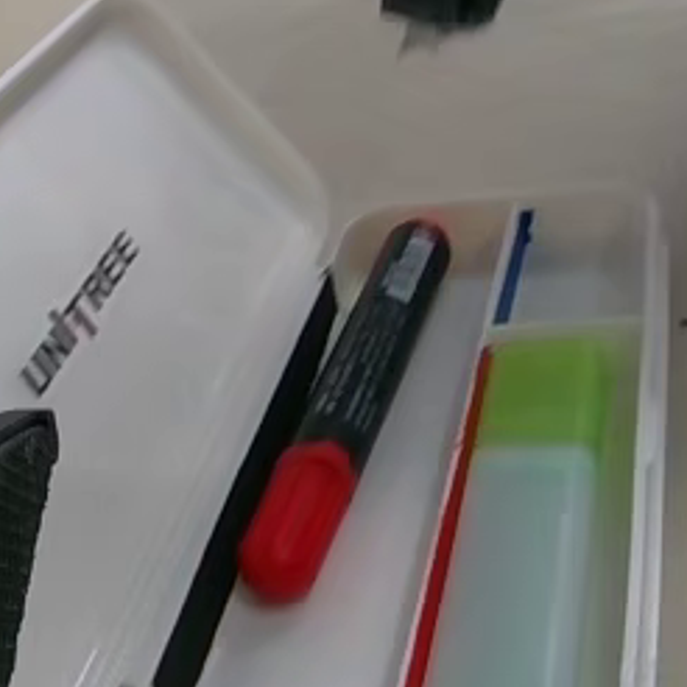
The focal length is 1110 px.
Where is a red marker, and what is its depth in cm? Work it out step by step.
Location: (283, 548)
Endpoints: (310, 395), (379, 426)
Size in pixels = √((379 − 310)² + (426 − 395)²) = 76 px
Physical size ≈ 1.7 cm
Depth = focal length × physical size ÷ size in pixels = 1110 × 1.7 ÷ 76 = 24.8 cm
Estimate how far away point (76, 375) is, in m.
0.23
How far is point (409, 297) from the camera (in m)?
0.29
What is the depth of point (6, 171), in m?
0.23
